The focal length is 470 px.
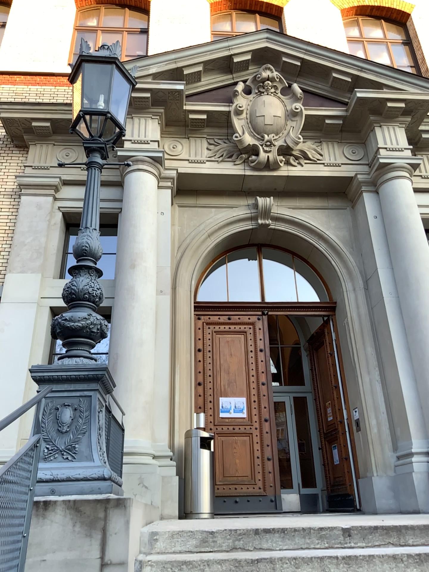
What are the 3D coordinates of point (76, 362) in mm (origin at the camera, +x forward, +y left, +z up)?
(3004, 871, -519)

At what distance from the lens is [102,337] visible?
3.26 meters

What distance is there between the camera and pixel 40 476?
91.0 inches

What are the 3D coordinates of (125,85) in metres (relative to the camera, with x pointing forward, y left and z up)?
(4.57, 0.85, 1.88)

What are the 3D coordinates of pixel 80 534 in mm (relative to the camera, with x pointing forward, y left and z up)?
(2385, 669, -1277)

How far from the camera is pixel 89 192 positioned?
3.73m

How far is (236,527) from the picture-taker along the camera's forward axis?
2969mm

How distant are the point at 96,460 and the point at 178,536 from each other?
0.74 meters

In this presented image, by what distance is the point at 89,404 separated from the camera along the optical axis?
2.93 meters

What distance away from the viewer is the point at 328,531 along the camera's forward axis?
3016 millimetres

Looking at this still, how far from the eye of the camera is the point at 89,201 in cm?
371

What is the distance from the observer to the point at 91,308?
3.30 meters

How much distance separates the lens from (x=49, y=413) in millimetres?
2660

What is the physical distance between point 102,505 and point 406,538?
6.34 feet

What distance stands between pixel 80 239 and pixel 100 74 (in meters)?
1.67
